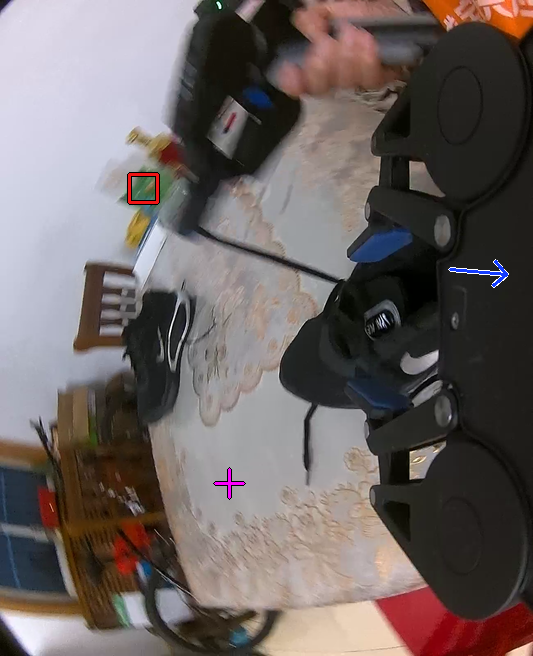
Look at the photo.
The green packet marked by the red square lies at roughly 973 millimetres from the camera.
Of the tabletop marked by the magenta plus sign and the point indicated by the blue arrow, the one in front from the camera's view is the point indicated by the blue arrow.
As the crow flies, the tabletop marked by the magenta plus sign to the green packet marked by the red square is 1015 millimetres.
